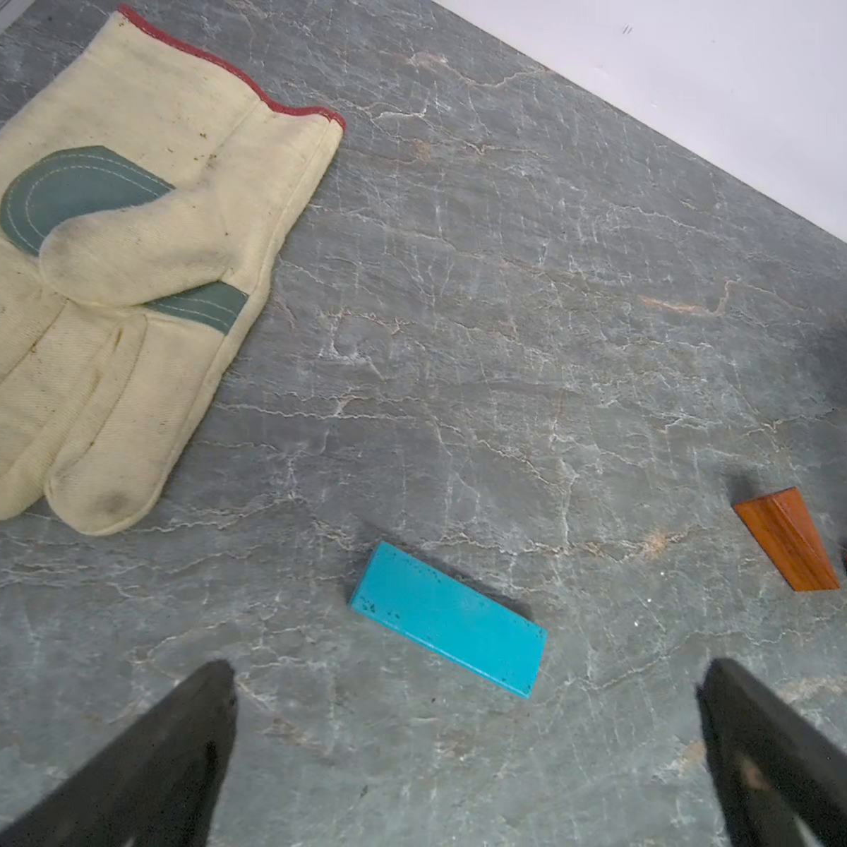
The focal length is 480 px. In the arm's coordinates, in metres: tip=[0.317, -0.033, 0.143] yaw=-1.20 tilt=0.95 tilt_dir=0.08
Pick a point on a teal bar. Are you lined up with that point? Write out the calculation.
Teal bar: at (447, 620)
Where the gripper would land if lowered straight down: (347, 667)
Offset right in the picture ≈ 0.040 m
Offset up in the picture ≈ 0.018 m
Picture right, in the arm's axes = (cos(yaw), sin(yaw)) = (cos(-1.20), sin(-1.20)) = (0.362, -0.932)
Picture up, in the arm's axes = (-sin(yaw), cos(yaw)) = (0.932, 0.362)
Move = offset right × picture right + offset up × picture up = 0.040 × (0.362, -0.932) + 0.018 × (0.932, 0.362) = (0.031, -0.031) m
New position = tip + move = (0.317, -0.033) + (0.031, -0.031) = (0.348, -0.064) m
Distance to move = √(0.031² + (-0.031)²) = 0.044 m
Lined up (within 0.02 m)? 0.044 ≥ 0.02, so no
